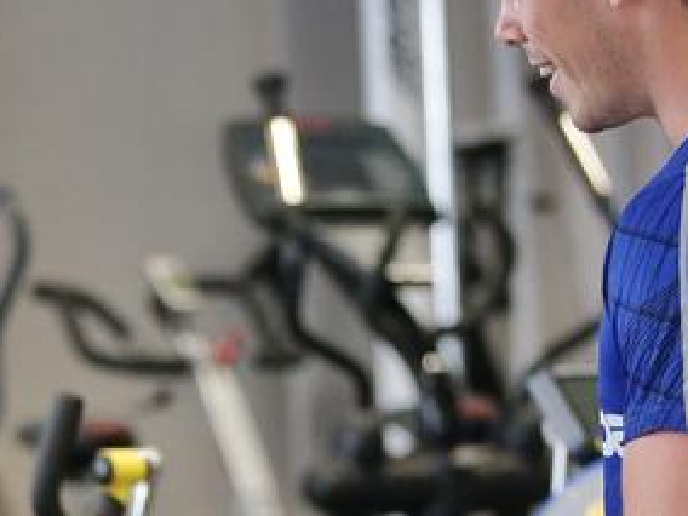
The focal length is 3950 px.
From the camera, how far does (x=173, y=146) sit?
1550 centimetres

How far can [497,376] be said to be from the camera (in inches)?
466

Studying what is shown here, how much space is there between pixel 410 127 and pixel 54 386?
5.64 ft

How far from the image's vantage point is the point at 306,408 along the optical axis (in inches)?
608

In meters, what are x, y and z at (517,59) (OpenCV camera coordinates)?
(0.63, -0.72, 14.45)

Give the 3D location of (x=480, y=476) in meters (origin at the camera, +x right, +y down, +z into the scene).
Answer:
(0.34, 0.55, 9.95)

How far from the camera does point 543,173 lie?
14.6 m

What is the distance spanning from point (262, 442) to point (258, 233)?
2.70 ft

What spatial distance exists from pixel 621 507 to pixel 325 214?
7242mm

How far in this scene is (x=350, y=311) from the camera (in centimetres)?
1468

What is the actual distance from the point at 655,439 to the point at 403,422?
25.0 ft

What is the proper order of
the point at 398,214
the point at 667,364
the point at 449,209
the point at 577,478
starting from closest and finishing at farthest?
the point at 667,364 < the point at 577,478 < the point at 398,214 < the point at 449,209

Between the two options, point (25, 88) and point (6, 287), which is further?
point (25, 88)

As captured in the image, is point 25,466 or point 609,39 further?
point 25,466

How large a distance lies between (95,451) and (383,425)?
4693mm

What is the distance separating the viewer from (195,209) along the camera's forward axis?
15.5m

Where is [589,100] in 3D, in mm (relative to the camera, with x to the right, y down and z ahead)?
(184, -118, 2970)

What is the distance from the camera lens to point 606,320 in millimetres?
2928

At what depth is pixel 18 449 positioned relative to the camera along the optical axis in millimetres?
14740

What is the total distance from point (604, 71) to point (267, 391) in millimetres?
12699

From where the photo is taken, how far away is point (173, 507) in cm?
1527

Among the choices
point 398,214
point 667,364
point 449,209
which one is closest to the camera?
point 667,364

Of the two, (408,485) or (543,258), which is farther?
(543,258)
